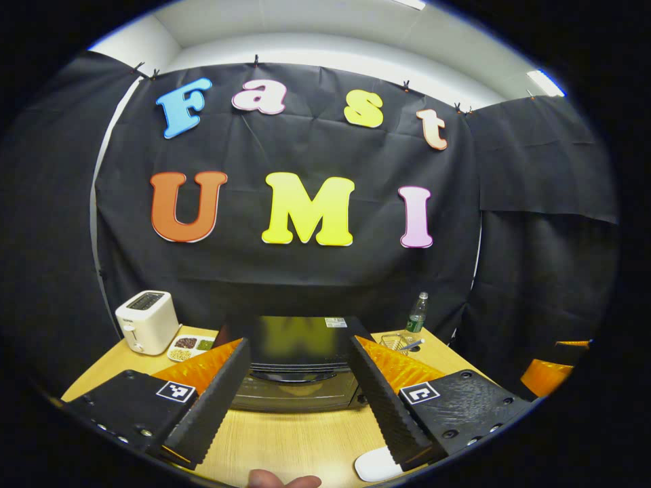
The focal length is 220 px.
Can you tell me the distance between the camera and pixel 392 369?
0.094 metres

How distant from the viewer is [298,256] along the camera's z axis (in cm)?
73.6

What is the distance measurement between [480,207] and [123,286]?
5.223ft

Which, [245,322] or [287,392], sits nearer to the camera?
[287,392]

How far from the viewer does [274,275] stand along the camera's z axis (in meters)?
0.716

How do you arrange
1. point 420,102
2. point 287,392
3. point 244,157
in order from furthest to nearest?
point 420,102 → point 244,157 → point 287,392

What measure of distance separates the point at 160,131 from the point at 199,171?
0.305m

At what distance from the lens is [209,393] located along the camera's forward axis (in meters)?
0.062

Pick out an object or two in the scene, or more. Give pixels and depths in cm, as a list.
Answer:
- white toaster (147, 320): 36.7 cm

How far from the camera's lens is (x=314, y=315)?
29.38 inches

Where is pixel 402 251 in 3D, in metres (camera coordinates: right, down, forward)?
(0.300, 0.030, 0.804)

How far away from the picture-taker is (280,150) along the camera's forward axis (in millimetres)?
709

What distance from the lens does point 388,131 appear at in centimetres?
78.5

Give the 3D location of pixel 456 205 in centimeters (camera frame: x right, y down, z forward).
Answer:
(58.8, -19.9, 83.2)

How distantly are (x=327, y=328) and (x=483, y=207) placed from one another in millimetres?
940

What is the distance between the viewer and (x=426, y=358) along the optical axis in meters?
0.527

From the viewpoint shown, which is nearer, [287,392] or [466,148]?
[287,392]

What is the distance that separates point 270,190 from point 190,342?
0.620m
